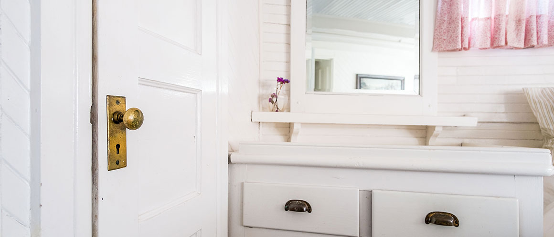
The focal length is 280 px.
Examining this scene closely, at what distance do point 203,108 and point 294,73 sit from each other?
75 cm

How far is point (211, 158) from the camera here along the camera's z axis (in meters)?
0.91

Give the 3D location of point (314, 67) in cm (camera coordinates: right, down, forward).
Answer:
(21, -27, 151)

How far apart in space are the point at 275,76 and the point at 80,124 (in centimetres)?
115

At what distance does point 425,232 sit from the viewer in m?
0.94

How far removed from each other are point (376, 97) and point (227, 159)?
35.8 inches

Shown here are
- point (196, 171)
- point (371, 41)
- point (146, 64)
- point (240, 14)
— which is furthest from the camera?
point (371, 41)

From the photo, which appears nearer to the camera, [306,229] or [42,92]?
[42,92]

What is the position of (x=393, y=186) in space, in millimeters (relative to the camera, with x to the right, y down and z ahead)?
(407, 237, 973)

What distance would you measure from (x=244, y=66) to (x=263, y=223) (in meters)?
0.69

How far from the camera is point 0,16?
37 cm

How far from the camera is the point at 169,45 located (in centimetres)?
69

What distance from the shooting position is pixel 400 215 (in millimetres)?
950

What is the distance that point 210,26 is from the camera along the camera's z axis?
0.89 m

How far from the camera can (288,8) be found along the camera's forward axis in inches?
60.6

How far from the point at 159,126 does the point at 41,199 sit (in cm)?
30

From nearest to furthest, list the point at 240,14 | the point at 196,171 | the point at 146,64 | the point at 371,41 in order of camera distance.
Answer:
the point at 146,64
the point at 196,171
the point at 240,14
the point at 371,41

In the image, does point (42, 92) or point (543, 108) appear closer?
point (42, 92)

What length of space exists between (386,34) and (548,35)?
0.76 metres

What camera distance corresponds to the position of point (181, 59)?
0.74m

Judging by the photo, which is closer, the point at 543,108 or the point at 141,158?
the point at 141,158

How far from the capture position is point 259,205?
1.04 m

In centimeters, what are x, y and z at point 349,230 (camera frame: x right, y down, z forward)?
(26, 39, 98)
